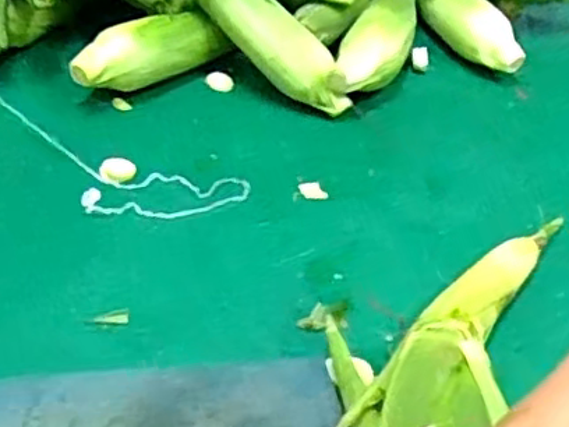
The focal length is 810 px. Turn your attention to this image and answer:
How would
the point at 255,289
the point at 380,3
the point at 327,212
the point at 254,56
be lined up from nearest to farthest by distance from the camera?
the point at 255,289, the point at 327,212, the point at 254,56, the point at 380,3

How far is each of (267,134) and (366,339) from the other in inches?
9.22

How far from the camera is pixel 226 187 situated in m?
0.66

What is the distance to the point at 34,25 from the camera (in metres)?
0.80

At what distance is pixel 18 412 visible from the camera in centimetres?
46.7

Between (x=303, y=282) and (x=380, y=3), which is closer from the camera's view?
(x=303, y=282)

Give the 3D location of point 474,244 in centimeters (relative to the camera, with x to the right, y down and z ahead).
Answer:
(14.7, 2.4, 65.3)

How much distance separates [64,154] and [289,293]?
0.752 feet

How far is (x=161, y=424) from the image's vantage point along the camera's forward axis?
47.4cm

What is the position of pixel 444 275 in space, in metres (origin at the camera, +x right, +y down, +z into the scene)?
(0.117, 0.045, 0.618)

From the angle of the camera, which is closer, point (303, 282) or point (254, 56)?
point (303, 282)

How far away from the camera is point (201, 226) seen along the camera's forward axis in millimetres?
634

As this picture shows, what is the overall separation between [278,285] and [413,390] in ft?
0.48

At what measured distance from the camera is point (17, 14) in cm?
77.5

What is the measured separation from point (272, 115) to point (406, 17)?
187 millimetres

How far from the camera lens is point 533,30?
933 millimetres

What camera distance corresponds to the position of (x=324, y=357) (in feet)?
1.75

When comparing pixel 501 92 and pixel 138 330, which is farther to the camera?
pixel 501 92

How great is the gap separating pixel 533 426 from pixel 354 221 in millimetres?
371

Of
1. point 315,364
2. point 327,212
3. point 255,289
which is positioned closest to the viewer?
point 315,364

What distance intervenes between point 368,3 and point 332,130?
179mm

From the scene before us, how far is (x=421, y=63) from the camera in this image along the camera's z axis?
2.755 feet

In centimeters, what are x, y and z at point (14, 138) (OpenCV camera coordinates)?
(-22.9, -6.3, 67.3)
